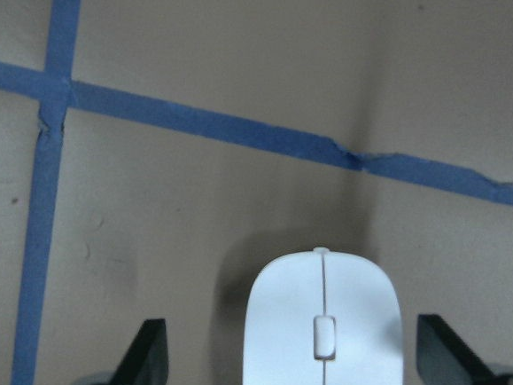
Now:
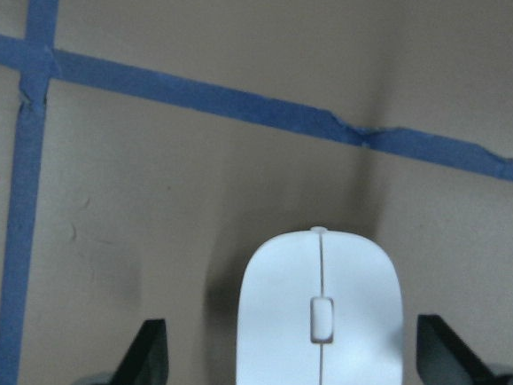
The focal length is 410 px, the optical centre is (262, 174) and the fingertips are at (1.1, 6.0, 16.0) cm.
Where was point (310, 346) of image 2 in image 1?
[314, 362]
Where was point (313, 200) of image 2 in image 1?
[315, 221]
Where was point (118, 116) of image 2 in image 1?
[130, 142]
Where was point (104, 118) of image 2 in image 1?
[118, 144]
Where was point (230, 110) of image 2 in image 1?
[237, 137]
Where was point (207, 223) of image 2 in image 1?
[214, 242]
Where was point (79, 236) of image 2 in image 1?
[92, 255]
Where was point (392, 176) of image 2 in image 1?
[391, 200]
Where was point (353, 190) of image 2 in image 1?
[353, 212]
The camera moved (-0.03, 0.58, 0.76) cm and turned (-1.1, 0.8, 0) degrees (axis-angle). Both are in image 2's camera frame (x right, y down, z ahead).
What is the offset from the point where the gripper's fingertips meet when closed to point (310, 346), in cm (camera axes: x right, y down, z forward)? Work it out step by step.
Match in image 1: (314, 362)
Lens distortion: small
Corrected for the turn = (314, 362) rotated by (1.1, -0.8, 0) degrees = (308, 352)
Shift in y = 352 - 346 = 6 px, too small to triangulate
Depth ≈ 13.2 cm
Right of the camera = (x - centre x) × depth / focal length = (310 - 262) × 13.2 / 410 = 1.5 cm
Down from the camera = (y - centre y) × depth / focal length = (346 - 174) × 13.2 / 410 = 5.5 cm
From the fingertips = (right, down, depth) - fingertips = (1.5, 5.5, 13.2) - (1.1, 6.0, 16.0) = (0.4, -0.5, -2.8) cm
Between the fingers? maybe
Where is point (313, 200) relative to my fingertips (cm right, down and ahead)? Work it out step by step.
Match in image 1: (315, 221)
Lens distortion: small, but the point shifts too little to triangulate reliably
Depth ≈ 14.7 cm
Right of the camera = (x - centre x) × depth / focal length = (313 - 262) × 14.7 / 410 = 1.8 cm
Down from the camera = (y - centre y) × depth / focal length = (200 - 174) × 14.7 / 410 = 0.9 cm
From the fingertips = (right, down, depth) - fingertips = (1.8, 0.9, 14.7) - (1.1, 6.0, 16.0) = (0.7, -5.1, -1.3) cm
Between the fingers? no
